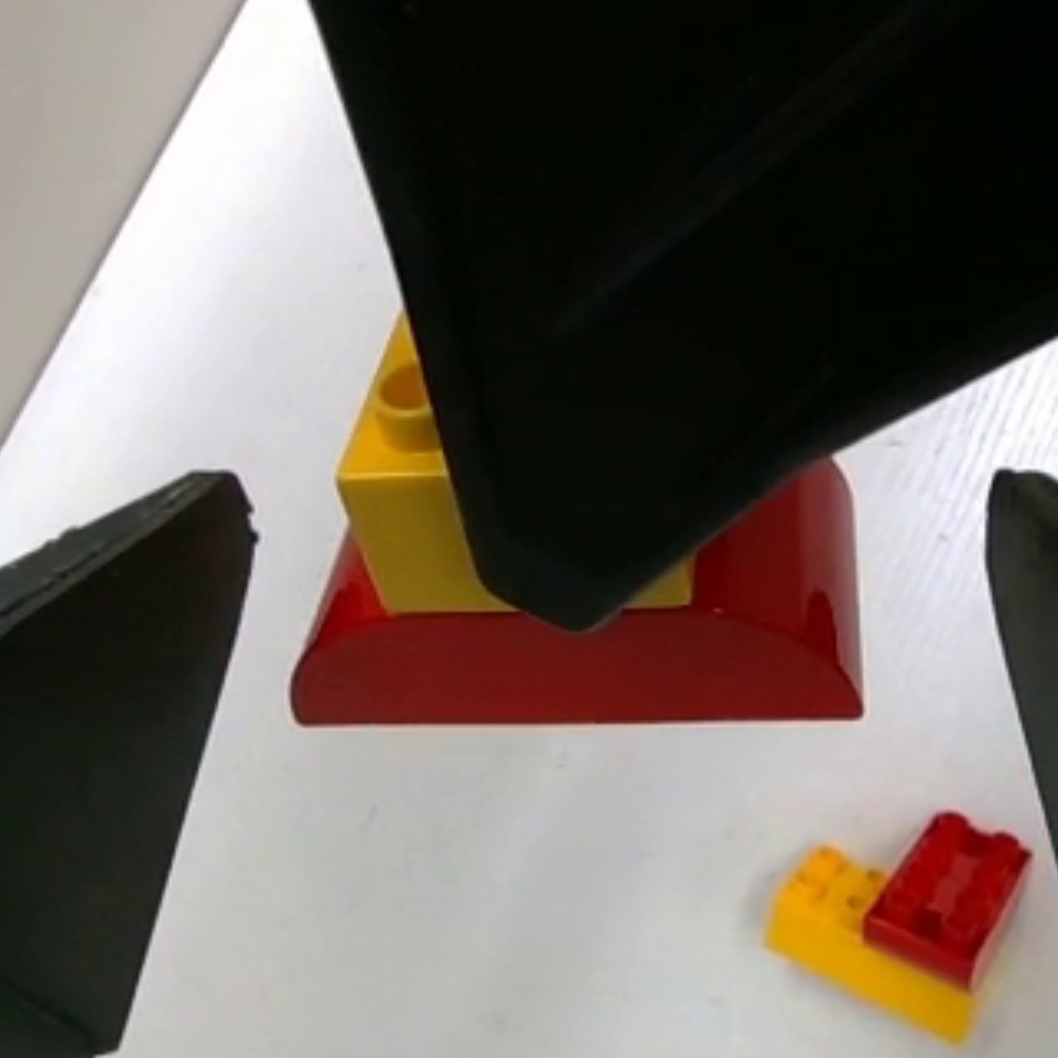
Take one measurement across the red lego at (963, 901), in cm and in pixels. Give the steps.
True size ≈ 3.2 cm
Edges: (896, 869), (1003, 920)
Size in pixels = sqrt((1003 - 896)^2 + (920 - 869)^2) = 119 px
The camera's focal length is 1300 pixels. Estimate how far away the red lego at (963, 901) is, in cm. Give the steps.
Depth = focal length * true size / size in pixels = 1300 * 3.2 / 119 = 35.0 cm
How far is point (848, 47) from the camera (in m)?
0.077
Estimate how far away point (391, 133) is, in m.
0.084
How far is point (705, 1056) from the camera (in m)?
0.415
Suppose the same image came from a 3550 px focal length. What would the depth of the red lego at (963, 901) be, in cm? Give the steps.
Depth = focal length * true size / size in pixels = 3550 * 3.2 / 119 = 95.5 cm
